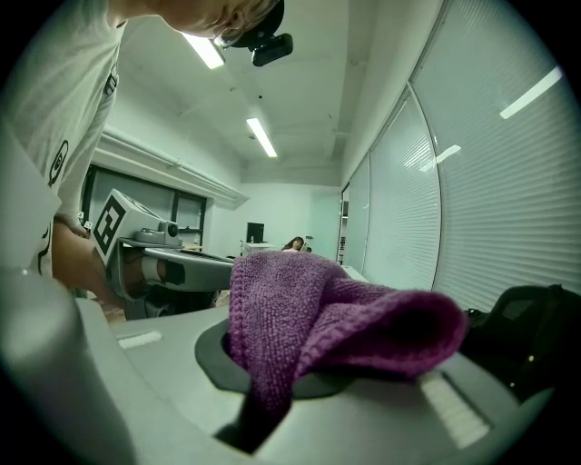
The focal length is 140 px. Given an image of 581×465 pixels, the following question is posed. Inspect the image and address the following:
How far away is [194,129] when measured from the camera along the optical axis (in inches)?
86.02

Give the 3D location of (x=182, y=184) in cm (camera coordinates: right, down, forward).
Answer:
(-222.6, -90.9, 242.8)

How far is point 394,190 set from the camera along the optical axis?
1.031 metres

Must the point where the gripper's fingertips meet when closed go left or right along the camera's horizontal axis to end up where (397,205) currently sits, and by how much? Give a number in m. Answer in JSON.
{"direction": "right", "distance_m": 0.956}

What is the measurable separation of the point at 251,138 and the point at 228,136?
910mm

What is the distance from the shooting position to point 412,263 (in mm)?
718

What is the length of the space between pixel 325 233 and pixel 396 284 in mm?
2894

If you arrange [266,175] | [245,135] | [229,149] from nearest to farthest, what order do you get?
[245,135]
[229,149]
[266,175]

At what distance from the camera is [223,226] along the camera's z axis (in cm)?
397.0

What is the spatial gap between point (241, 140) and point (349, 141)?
104.24 inches

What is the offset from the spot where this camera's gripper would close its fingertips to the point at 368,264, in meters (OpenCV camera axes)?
(0.989, 0.396, 1.381)

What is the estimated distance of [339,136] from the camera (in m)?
2.784

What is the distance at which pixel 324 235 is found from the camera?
12.271 ft

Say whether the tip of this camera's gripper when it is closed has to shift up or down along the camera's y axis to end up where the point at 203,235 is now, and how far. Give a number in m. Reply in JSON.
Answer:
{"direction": "down", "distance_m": 0.174}

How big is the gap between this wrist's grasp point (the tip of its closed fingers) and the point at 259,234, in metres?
3.320

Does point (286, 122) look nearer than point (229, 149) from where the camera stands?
Yes

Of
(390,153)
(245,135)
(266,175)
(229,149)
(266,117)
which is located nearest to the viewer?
(390,153)

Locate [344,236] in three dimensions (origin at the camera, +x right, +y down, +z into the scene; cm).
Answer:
(155.6, 24.2, 353.9)

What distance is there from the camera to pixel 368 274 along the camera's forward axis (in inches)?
56.51

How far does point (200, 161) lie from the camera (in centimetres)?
257.1

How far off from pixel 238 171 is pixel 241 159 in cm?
42.3

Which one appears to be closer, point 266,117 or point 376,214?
point 376,214

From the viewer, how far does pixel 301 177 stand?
12.764 ft

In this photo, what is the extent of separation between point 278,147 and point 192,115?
7.324ft

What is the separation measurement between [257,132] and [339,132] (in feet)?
5.172

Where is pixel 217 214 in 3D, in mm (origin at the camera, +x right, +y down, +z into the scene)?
(-1982, -366, 3664)

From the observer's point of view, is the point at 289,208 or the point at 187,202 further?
the point at 289,208
